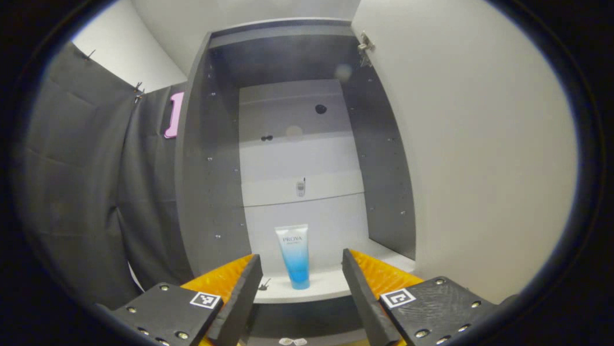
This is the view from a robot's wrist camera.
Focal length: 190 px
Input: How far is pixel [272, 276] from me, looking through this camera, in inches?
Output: approx. 13.4 inches
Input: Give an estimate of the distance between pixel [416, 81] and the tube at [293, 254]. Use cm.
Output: approx. 36.0 centimetres
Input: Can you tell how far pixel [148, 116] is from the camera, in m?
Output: approx. 0.785 metres
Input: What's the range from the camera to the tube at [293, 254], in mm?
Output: approx. 279 millimetres
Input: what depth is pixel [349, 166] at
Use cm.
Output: approx. 57.3 centimetres
